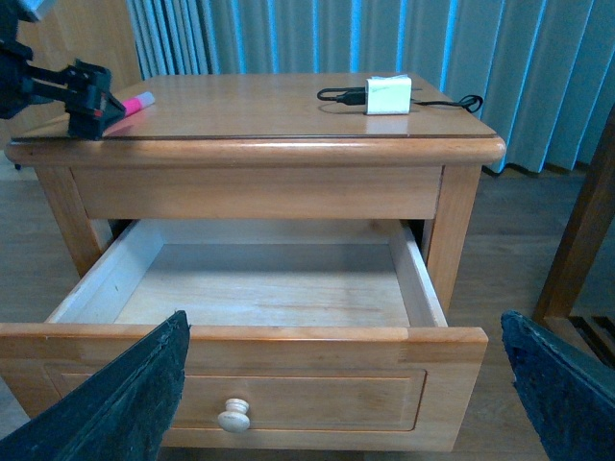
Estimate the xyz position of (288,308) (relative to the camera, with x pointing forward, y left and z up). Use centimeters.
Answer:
(44.3, 2.3, -8.5)

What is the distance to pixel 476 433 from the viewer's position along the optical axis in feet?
2.012

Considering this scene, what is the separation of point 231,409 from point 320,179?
8.66 inches

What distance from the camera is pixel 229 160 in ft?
1.187

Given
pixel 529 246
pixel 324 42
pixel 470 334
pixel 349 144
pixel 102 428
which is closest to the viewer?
pixel 102 428

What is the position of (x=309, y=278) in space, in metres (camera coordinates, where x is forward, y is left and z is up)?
(0.490, -0.002, -0.055)

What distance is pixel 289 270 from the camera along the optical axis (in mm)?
505

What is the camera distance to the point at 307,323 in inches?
16.67

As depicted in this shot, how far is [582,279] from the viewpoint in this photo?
0.717 m

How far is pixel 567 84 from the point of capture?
1397 millimetres

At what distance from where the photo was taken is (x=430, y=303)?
345mm

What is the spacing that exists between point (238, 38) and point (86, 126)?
1108 mm

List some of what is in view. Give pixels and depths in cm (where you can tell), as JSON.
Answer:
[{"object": "drawer", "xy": [239, 334], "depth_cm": 27.0}, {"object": "round knob", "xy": [233, 415], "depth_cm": 28.6}, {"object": "black cable", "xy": [336, 93]}, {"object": "white charger", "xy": [389, 93], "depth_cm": 41.5}, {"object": "grey-blue pleated curtain", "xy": [316, 39], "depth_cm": 131.4}]

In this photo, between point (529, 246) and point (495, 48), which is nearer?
point (529, 246)

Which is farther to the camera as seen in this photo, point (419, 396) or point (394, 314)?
point (394, 314)

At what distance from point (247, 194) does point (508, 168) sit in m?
1.496

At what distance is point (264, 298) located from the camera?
1.509 ft

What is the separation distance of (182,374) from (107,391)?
0.027 m
